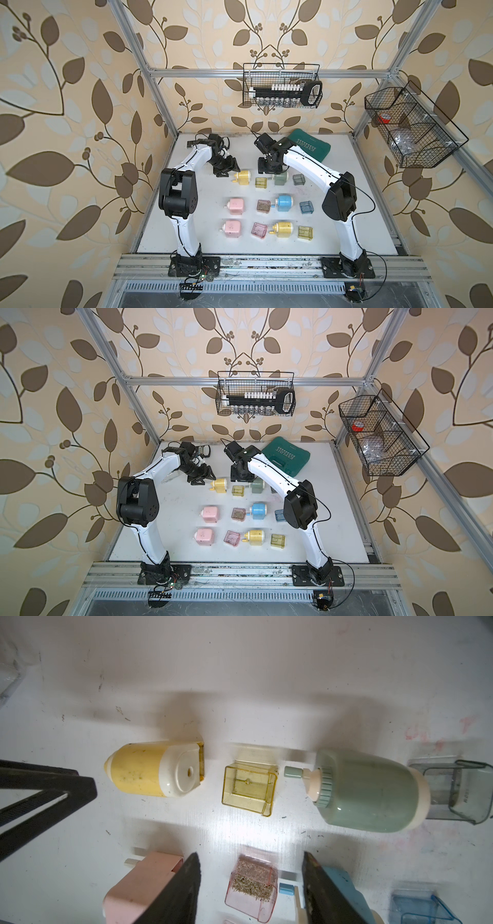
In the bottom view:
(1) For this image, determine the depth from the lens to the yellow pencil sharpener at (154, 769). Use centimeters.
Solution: Around 14.1 cm.
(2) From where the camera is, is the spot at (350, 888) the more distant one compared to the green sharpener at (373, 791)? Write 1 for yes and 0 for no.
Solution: 1
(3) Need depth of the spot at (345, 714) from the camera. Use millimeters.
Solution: Around 196 mm.
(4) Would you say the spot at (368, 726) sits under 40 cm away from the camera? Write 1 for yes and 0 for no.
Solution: 1
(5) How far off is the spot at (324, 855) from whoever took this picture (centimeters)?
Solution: Its depth is about 22.4 cm.
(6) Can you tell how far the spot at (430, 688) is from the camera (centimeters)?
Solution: Close to 18.2 cm.
